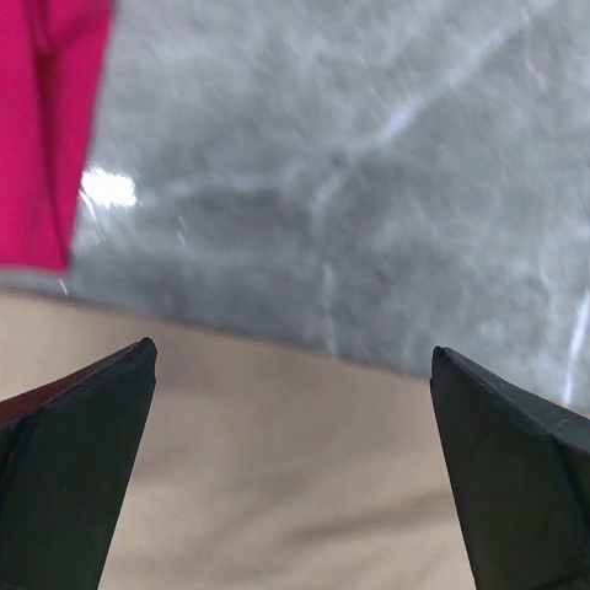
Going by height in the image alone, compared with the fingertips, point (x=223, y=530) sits lower.
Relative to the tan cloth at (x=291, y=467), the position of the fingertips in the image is higher.
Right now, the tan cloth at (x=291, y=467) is 79mm from the gripper tips.
